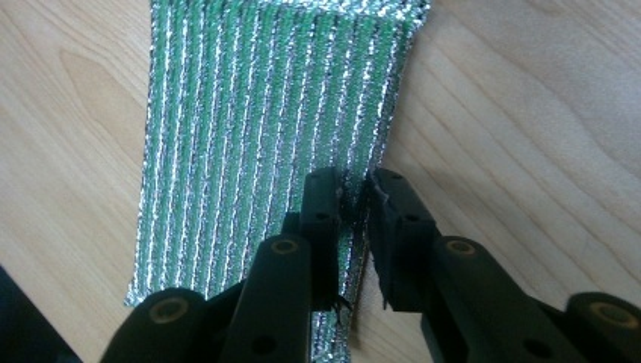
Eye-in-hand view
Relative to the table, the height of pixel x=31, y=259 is 0 cm.
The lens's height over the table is 12 cm.
